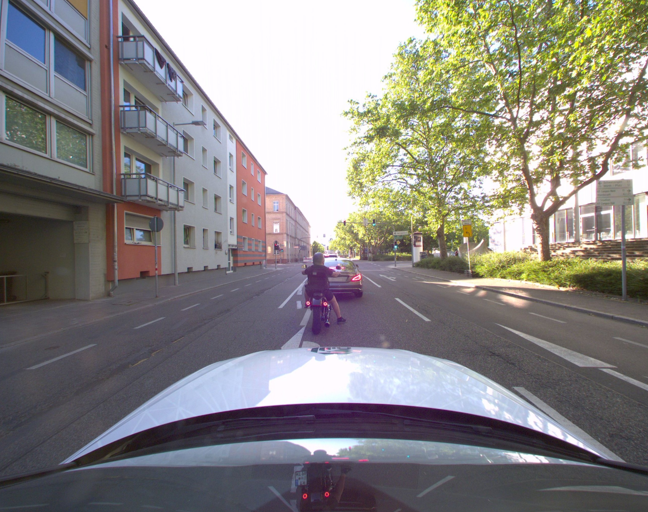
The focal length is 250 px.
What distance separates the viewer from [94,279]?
9.14 metres

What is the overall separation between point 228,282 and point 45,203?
8.47 meters

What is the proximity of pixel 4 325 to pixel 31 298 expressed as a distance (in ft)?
14.3

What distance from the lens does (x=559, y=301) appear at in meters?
7.43

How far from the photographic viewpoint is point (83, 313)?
288 inches

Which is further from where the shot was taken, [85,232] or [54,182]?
[85,232]

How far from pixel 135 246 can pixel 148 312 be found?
16.0ft

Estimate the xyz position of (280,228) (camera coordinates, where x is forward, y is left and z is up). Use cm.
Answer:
(4880, 852, 543)

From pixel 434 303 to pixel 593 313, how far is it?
3752 millimetres

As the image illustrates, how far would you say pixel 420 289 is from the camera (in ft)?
34.1

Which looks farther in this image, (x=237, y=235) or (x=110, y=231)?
(x=237, y=235)

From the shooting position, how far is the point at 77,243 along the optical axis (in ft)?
29.6

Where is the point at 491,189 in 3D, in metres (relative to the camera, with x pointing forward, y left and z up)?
(17.05, -11.77, 4.60)

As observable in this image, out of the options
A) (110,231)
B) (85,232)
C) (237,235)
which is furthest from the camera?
(237,235)

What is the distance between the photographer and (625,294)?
23.8 ft

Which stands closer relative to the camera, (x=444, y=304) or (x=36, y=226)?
(x=444, y=304)

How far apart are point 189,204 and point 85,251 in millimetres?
6677

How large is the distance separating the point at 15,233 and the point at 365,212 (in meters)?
48.4

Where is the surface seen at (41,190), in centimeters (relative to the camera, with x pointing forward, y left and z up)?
(741, 837, 194)

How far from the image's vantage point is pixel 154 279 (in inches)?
481

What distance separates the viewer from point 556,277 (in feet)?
31.2

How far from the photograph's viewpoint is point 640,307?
616 centimetres

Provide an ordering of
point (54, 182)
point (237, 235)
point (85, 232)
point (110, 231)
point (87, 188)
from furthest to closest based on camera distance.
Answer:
point (237, 235), point (110, 231), point (85, 232), point (87, 188), point (54, 182)
